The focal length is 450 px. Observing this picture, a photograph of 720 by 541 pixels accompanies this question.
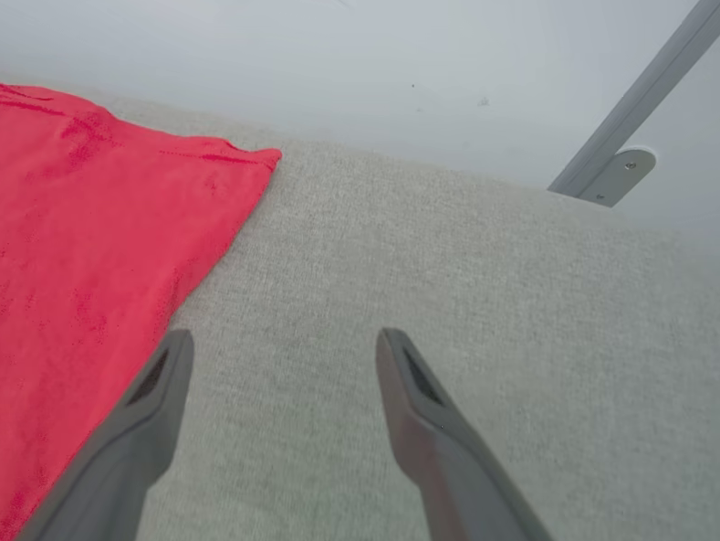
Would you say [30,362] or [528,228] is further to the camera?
[528,228]

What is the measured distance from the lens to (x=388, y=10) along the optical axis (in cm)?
35.3

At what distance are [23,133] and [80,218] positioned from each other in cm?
9.0

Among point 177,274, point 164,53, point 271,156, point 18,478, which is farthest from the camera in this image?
point 164,53

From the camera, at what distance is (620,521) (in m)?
0.25

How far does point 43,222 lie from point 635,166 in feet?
1.77

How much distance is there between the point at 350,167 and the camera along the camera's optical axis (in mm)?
322

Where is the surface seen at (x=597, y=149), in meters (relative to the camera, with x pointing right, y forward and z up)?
(0.210, 0.448, 0.109)

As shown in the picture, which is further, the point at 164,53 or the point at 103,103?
the point at 164,53

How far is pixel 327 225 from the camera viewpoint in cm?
29.0

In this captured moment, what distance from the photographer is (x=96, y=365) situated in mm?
210

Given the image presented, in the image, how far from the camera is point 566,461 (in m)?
0.25

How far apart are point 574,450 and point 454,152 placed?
0.972 feet

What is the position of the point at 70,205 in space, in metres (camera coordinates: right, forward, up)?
(-0.178, 0.252, 0.041)

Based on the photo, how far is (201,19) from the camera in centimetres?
36.8

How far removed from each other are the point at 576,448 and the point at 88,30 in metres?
0.50

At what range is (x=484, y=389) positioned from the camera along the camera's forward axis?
259 millimetres

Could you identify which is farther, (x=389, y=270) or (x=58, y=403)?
(x=389, y=270)

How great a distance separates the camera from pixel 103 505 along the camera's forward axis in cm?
6.2

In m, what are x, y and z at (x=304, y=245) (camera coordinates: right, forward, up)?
(-0.034, 0.278, 0.015)

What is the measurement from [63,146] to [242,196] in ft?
0.42

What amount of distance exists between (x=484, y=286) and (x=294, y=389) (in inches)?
5.31

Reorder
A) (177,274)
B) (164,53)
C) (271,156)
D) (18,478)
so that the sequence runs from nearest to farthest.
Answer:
(18,478), (177,274), (271,156), (164,53)
